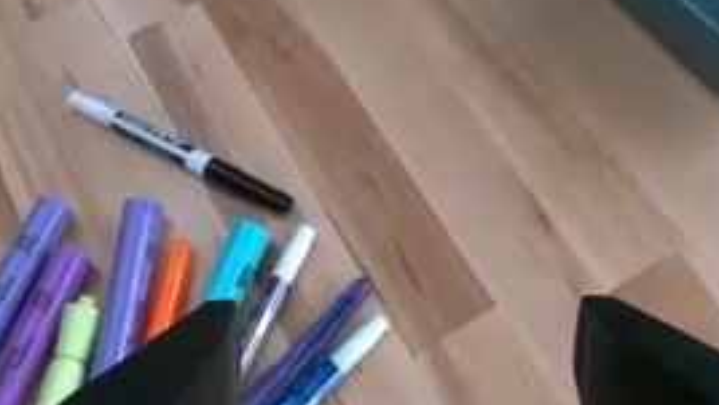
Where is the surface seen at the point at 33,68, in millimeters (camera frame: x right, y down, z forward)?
(-179, -74, 468)

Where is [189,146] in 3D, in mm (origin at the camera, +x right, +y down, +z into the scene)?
(-85, -28, 428)

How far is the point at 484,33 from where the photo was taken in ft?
1.477

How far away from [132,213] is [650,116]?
25.1 centimetres

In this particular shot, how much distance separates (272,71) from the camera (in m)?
0.453

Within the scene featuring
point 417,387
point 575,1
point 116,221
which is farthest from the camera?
point 575,1

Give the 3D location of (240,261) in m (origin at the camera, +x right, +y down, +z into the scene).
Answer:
(-0.054, 0.026, 0.392)

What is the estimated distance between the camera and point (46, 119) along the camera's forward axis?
1.488 ft

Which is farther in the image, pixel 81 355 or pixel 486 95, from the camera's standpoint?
pixel 486 95

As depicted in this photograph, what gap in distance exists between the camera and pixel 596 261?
0.392 m

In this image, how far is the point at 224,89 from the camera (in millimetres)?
451

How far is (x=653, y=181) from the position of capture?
407mm

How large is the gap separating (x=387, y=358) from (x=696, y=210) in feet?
0.509

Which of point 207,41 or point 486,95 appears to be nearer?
point 486,95

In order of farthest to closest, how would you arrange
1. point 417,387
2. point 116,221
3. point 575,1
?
point 575,1 → point 116,221 → point 417,387

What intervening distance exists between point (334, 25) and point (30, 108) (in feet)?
0.550

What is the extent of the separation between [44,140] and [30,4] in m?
0.094

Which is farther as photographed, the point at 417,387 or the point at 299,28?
the point at 299,28

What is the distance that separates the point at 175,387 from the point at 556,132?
0.363 metres

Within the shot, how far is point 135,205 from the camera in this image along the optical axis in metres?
0.409

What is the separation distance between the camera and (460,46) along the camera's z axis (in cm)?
44.8

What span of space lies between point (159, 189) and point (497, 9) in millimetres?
198

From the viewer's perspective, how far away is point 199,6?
1.562 feet
